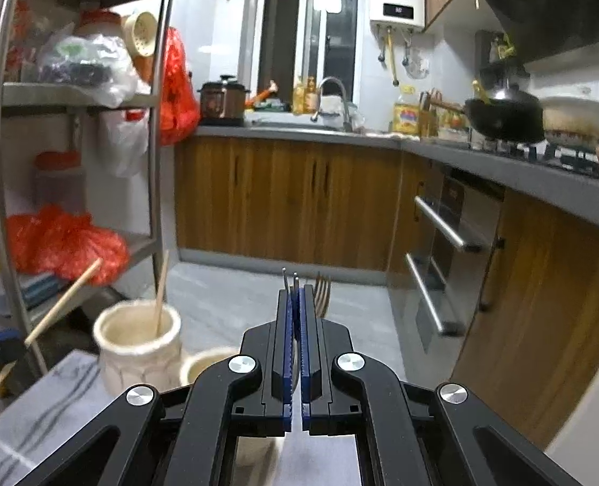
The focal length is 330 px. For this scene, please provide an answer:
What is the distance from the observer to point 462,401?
0.209 feet

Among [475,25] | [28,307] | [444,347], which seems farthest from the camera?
[475,25]

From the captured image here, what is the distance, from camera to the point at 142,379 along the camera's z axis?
240 mm

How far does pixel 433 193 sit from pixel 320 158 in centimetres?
72.4

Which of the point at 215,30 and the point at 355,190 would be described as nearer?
the point at 355,190

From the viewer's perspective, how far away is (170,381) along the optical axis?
25.3cm

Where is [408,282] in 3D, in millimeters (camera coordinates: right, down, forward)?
(430, 161, 1257)

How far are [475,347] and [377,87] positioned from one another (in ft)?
6.014

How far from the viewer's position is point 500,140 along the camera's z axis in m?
0.991

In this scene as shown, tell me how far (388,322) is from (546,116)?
110.3 cm

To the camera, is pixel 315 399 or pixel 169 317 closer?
pixel 315 399

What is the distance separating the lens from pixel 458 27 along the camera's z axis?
1451 millimetres

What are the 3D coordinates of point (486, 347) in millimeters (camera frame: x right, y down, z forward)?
(349, 201, 525)

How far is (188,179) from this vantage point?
171.6 cm

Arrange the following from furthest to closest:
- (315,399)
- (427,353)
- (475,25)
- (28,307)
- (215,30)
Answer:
(215,30) → (475,25) → (427,353) → (28,307) → (315,399)

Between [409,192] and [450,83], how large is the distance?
873 mm

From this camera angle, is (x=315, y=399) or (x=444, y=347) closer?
(x=315, y=399)

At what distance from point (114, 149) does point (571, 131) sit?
1.336 meters

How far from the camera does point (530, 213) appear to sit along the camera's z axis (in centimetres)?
42.4

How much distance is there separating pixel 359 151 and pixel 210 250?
991 mm

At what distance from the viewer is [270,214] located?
1.718 meters

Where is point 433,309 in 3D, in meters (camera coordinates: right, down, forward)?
(0.340, 0.174, 0.779)

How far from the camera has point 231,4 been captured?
172.6 centimetres
